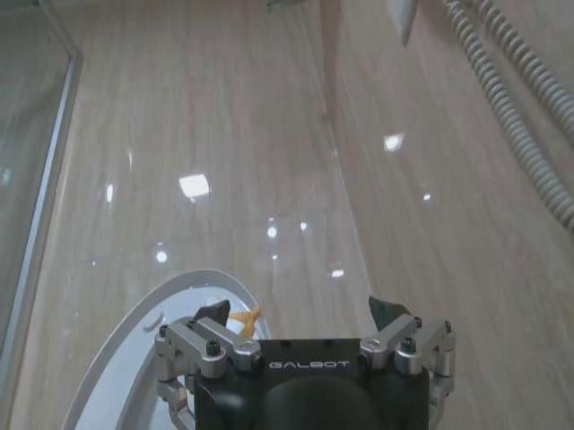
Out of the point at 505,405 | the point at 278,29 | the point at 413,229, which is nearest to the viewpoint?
the point at 505,405

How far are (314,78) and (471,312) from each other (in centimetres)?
99.7

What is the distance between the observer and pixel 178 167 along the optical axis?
3.586 ft

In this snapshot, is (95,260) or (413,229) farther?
(95,260)

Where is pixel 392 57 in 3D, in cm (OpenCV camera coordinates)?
(20.2, -23.6, 55.8)

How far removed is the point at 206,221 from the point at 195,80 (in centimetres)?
53.7

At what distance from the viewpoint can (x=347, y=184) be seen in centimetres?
99.2

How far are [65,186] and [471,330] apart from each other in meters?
1.304

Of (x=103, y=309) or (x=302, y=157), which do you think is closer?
(x=103, y=309)

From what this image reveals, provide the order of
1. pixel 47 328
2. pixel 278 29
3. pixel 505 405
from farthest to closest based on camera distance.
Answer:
pixel 278 29 → pixel 47 328 → pixel 505 405

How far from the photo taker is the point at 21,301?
872mm

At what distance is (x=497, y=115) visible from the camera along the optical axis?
0.272m

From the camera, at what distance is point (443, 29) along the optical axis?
15.72 inches

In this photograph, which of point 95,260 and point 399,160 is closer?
point 399,160

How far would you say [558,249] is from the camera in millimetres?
279

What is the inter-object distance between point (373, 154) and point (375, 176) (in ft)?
0.139

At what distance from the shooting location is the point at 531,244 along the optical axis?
1.012 ft

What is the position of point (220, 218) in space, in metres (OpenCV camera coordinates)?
(-0.236, -0.004, 1.006)

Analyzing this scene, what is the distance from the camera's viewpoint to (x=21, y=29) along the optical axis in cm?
120.5

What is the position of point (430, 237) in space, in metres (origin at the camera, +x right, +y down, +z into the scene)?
(0.252, 0.024, 0.512)

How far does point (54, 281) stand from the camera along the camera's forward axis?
94.3 centimetres

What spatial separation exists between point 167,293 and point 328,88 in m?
0.771

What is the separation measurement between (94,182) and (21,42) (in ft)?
1.974
